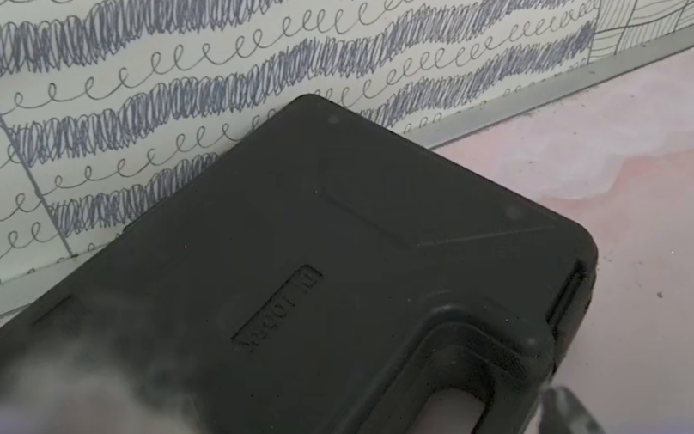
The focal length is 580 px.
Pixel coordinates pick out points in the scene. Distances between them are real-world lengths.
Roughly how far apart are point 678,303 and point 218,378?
233 millimetres

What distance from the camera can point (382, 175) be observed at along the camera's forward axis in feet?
0.960

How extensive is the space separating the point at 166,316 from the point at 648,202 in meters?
0.280

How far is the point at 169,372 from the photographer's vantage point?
236mm

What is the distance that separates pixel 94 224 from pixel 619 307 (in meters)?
0.308

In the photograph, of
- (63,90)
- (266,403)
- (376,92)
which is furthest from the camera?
(376,92)

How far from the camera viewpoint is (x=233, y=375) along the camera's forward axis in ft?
0.765

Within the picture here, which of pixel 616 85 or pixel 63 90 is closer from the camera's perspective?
pixel 63 90

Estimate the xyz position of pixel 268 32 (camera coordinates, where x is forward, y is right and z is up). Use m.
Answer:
(0.331, -0.046, 0.103)

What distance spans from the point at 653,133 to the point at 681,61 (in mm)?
93

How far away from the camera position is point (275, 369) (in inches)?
9.18

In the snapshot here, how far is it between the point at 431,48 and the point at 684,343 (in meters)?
0.219

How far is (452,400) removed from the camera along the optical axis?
27.8 centimetres

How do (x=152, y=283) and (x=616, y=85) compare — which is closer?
(x=152, y=283)

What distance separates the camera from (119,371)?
23.7 cm

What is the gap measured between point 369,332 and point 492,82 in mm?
262

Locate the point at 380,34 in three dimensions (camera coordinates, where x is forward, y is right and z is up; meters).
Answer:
(0.363, 0.022, 0.112)

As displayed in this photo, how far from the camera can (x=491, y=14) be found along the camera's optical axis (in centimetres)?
39.0

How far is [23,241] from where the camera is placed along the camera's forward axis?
361 millimetres

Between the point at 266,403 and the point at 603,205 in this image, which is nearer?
the point at 266,403

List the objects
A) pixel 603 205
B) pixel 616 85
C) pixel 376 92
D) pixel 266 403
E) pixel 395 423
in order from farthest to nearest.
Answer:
pixel 616 85 → pixel 376 92 → pixel 603 205 → pixel 395 423 → pixel 266 403

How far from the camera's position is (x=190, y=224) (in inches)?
11.06

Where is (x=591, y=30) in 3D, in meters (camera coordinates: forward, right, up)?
(0.443, 0.198, 0.142)
